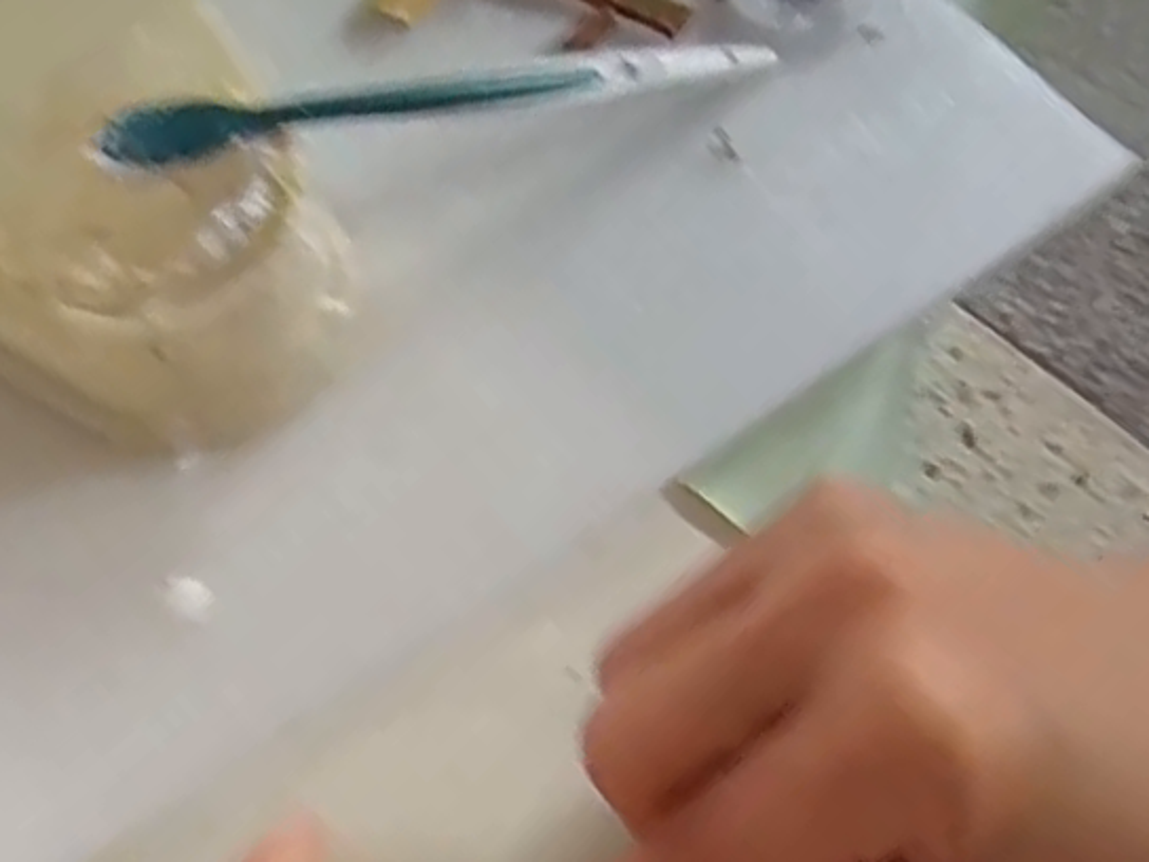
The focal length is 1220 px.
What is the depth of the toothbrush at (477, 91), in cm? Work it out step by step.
Opposite edges: (92, 147), (752, 44)
Actual size across the view: about 16.5 cm
Size in the image = sqrt((752 - 92)^2 + (147 - 44)^2) = 668 px
Distance = focal length * actual size / size in the image = 1220 * 16.5 / 668 = 30.1 cm
